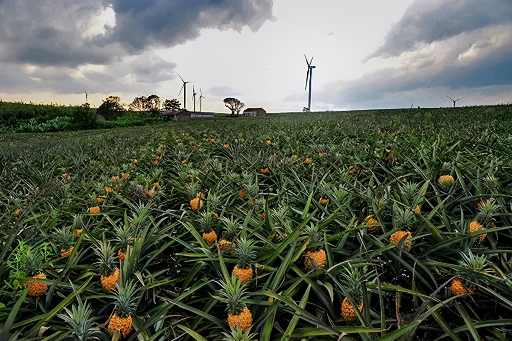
Please identify which of the spot at pixel (x=401, y=275) and the ripe yellow pineapple at (x=353, y=290) is nearest the camera.
the ripe yellow pineapple at (x=353, y=290)
Please identify which of the spot at pixel (x=291, y=263) and the spot at pixel (x=205, y=224) is nearest the camera.
the spot at pixel (x=291, y=263)
Estimate the distance between the camera and the spot at pixel (x=254, y=271).
1.72 metres
Now find how far the ripe yellow pineapple at (x=353, y=290) is from the spot at pixel (x=205, y=224).
0.95 metres
Report the point-to-point distance between the spot at pixel (x=254, y=271) and the spot at pixel (x=291, y=263).
0.18 metres
